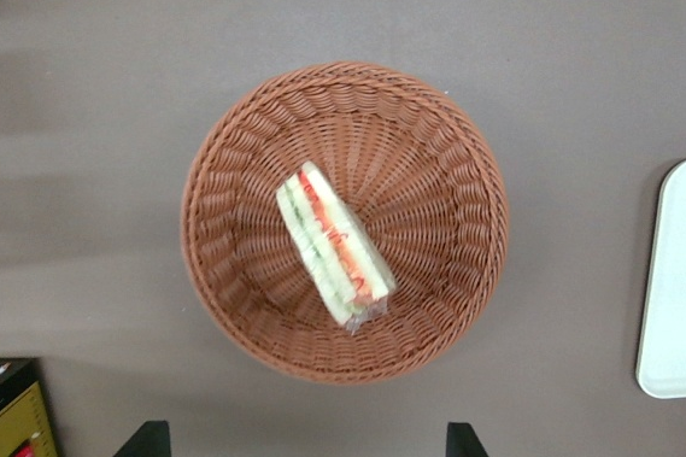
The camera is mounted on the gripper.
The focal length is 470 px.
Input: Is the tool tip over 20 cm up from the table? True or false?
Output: true
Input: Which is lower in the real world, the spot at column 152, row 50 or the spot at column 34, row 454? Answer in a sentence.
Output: The one that's lower is the spot at column 152, row 50.
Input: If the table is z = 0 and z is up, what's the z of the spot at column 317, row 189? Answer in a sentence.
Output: Relative to the table, the height of the spot at column 317, row 189 is 5.7 cm.
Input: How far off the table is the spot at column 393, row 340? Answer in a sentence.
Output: The spot at column 393, row 340 is 3.0 cm above the table.
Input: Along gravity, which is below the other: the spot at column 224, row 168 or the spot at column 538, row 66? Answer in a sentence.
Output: Of the spot at column 224, row 168 and the spot at column 538, row 66, the spot at column 538, row 66 is lower.
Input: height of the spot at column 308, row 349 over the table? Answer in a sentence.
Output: The spot at column 308, row 349 is 3.4 cm above the table.
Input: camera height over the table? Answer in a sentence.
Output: The lens's height over the table is 46.3 cm.
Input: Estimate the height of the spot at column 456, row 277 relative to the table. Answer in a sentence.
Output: The spot at column 456, row 277 is 2.8 cm above the table.
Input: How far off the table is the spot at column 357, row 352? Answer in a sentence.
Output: Measured up from the table, the spot at column 357, row 352 is at 3.3 cm.
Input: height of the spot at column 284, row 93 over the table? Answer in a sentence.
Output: Relative to the table, the height of the spot at column 284, row 93 is 5.6 cm.
